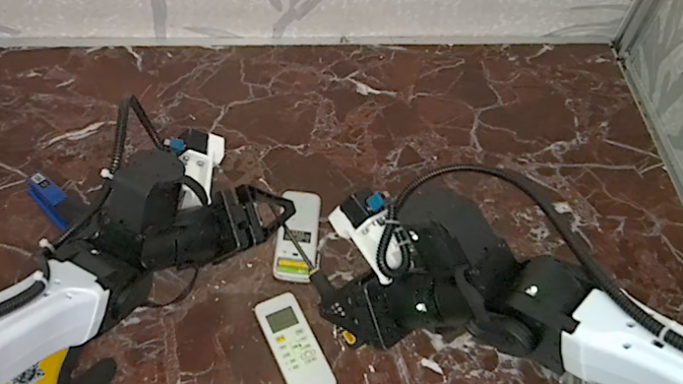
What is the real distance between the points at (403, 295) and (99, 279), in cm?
28.6
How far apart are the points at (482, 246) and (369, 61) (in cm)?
64.0
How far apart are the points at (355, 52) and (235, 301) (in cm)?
49.8
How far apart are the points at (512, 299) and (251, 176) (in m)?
0.54
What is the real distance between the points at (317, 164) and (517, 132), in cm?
32.2
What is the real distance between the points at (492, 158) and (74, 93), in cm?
66.9
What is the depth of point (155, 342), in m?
0.92
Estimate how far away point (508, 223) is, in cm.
102.9
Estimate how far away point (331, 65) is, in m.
1.23
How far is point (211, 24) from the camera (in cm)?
126.8
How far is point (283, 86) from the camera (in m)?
1.20
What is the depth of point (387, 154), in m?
1.10
